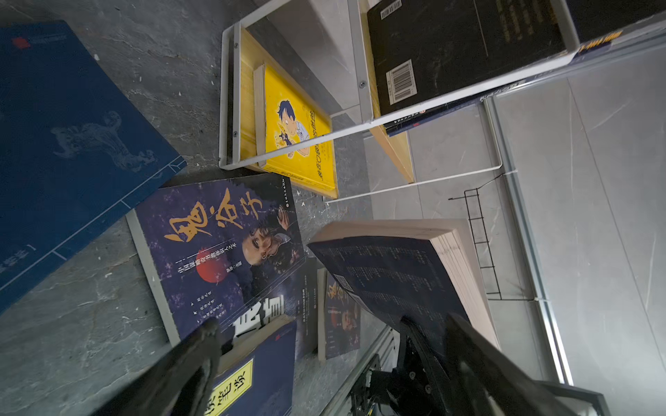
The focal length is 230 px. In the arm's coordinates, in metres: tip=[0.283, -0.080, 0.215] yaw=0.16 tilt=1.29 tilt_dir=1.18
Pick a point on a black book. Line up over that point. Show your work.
Black book: at (259, 317)
Spot straight below the gripper: (103, 332)
Error right in the picture ≈ 0.153 m
Error up in the picture ≈ 0.016 m
Picture right, in the arm's axes = (cos(yaw), sin(yaw)) = (cos(0.16), sin(0.16)) = (0.987, 0.159)
Picture up, in the arm's axes = (-sin(yaw), cos(yaw)) = (-0.159, 0.987)
Move = error right × picture right + error up × picture up = 0.153 × (0.987, 0.159) + 0.016 × (-0.159, 0.987) = (0.148, 0.040) m
Target = tip + move = (0.283, -0.080) + (0.148, 0.040) = (0.431, -0.040) m
Length of the move = √(0.148² + 0.040²) = 0.153 m
Lined up already (within 0.02 m)? 0.153 ≥ 0.02, so no
